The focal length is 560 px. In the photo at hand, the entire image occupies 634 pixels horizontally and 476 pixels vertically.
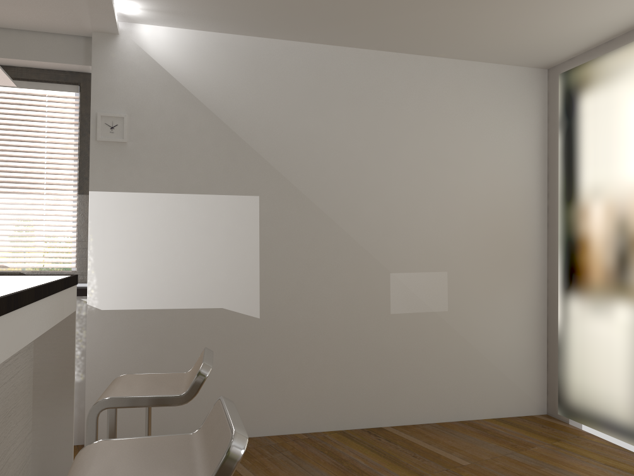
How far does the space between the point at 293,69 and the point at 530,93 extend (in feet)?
6.36

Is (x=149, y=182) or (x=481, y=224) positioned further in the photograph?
(x=481, y=224)

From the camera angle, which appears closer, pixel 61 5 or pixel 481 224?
pixel 61 5

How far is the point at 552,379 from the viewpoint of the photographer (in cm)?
438

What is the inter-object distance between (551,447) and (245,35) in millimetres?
3440

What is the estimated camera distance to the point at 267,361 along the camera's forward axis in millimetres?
3856

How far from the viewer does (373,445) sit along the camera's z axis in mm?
3686

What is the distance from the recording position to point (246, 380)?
3.81 metres

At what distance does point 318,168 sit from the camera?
3.97 m

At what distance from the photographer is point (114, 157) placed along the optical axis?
11.9ft

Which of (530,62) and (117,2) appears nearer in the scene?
(117,2)

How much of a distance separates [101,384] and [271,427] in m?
1.16

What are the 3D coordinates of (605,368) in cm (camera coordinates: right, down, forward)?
(198, 89, 383)

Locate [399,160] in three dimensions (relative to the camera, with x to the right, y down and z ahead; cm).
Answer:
(61, -58, 414)

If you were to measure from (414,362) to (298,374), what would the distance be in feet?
2.89

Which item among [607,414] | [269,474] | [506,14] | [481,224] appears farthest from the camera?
[481,224]

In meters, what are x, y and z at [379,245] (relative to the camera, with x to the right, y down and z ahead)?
(0.46, 0.06, 4.09)

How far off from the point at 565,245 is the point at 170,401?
130 inches

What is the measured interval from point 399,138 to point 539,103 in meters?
1.25

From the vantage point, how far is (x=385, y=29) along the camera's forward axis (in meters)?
3.73

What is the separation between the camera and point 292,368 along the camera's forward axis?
153 inches

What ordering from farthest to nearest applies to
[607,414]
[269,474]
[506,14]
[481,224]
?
1. [481,224]
2. [607,414]
3. [506,14]
4. [269,474]

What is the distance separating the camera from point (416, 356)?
13.6 feet
